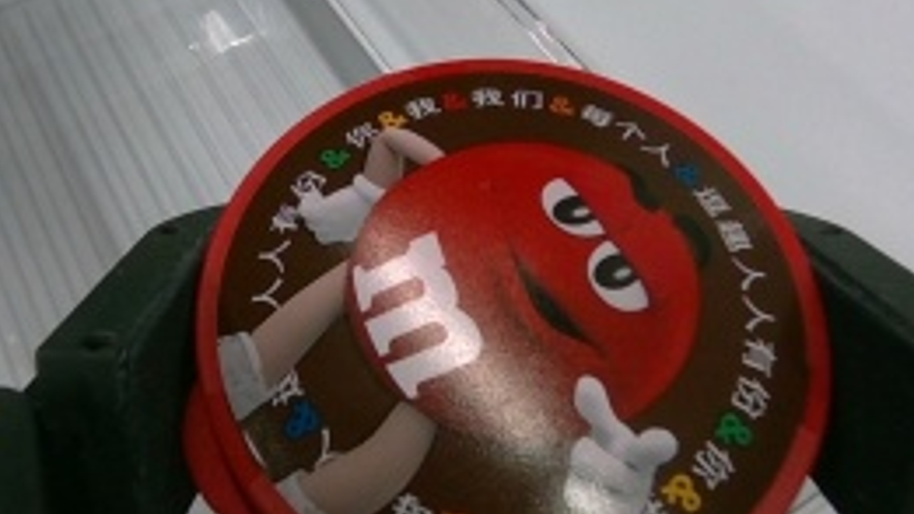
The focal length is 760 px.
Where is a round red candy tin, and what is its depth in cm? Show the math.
Location: (513, 400)
Edge pixels: (202, 315), (823, 376)
Size in pixels = sqrt((823 - 202)^2 + (376 - 315)^2) = 624 px
Physical size: about 5.5 cm
Distance from the camera = focal length * physical size / size in pixels = 760 * 5.5 / 624 = 6.7 cm
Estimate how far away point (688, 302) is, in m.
0.068
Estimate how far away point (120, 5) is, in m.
0.259
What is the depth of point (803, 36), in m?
0.252
